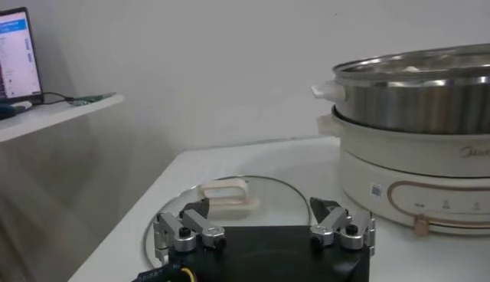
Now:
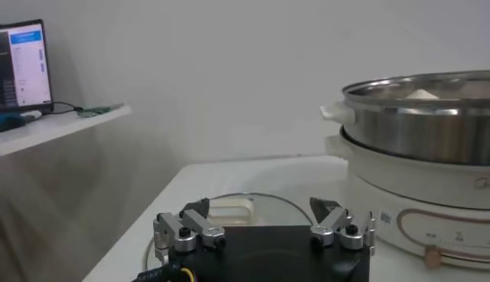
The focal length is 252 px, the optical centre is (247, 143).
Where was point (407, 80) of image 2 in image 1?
[397, 58]
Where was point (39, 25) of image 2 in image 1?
[23, 14]
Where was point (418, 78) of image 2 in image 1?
[408, 56]
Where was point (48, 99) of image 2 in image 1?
[37, 90]
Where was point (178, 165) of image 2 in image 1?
[174, 153]
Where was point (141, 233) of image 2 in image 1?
[137, 220]
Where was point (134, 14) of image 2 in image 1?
out of view
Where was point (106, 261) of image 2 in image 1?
[105, 245]
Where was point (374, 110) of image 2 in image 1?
[364, 86]
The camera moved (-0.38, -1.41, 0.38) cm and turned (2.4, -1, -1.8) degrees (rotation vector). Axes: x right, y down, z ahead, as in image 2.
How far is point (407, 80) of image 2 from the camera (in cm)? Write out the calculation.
Same point in image 1: (397, 58)
Lens distortion: small
Corrected for the turn = (397, 58) rotated by (-2.4, 1, 1.8) degrees = (403, 74)
Parallax in y = 74 - 80 = -6 px, too small to triangulate
Estimated depth ~ 49.1 cm
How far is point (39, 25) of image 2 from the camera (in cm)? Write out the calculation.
Same point in image 1: (23, 14)
Lens distortion: small
Corrected for the turn = (23, 14) rotated by (-2.4, 1, 1.8) degrees = (39, 22)
Parallax in y = 22 - 25 = -3 px, too small to triangulate
Estimated depth ~ 71.4 cm
